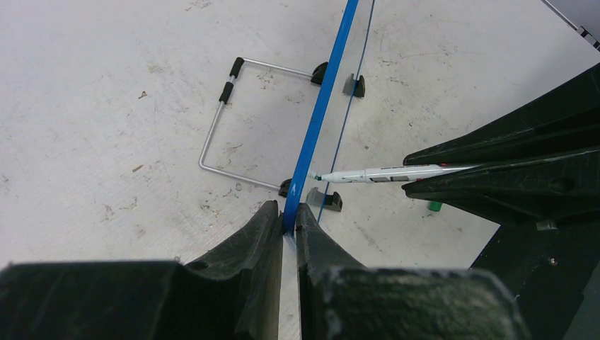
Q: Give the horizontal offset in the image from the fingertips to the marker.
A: 7.8 cm right.
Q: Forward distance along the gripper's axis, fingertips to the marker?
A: 4.3 cm.
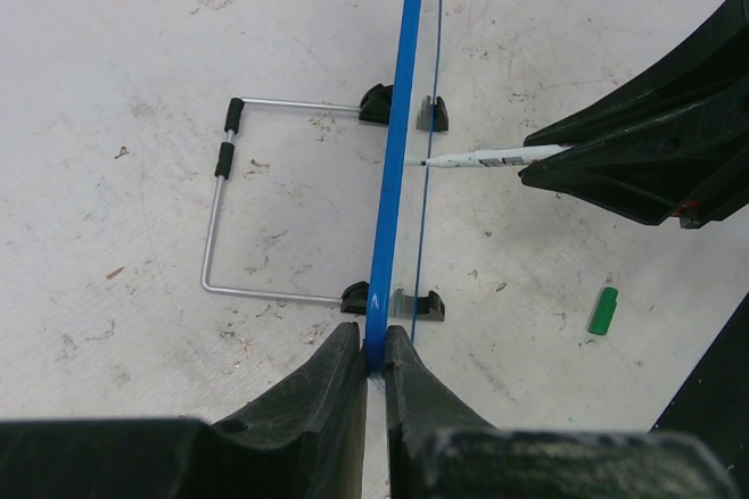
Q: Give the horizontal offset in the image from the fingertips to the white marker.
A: 7.7 cm right.
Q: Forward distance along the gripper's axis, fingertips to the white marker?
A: 14.7 cm.
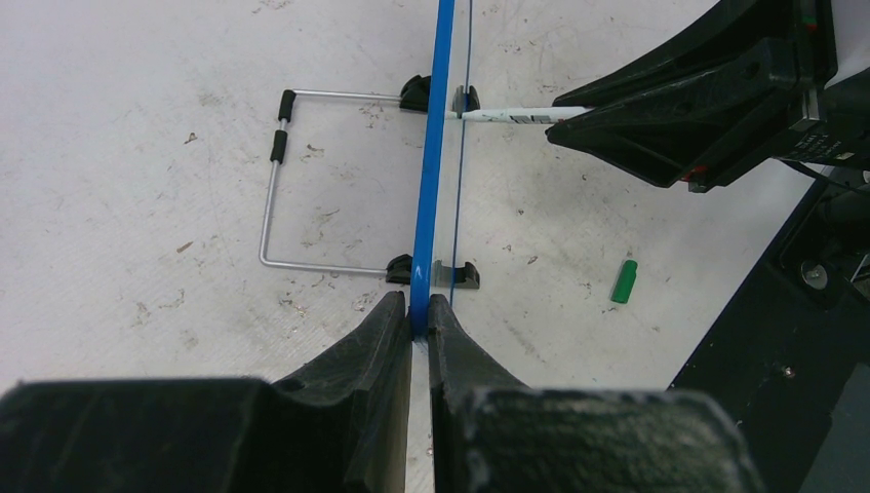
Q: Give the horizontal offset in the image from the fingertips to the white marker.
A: 5.2 cm right.
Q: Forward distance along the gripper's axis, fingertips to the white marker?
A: 16.3 cm.
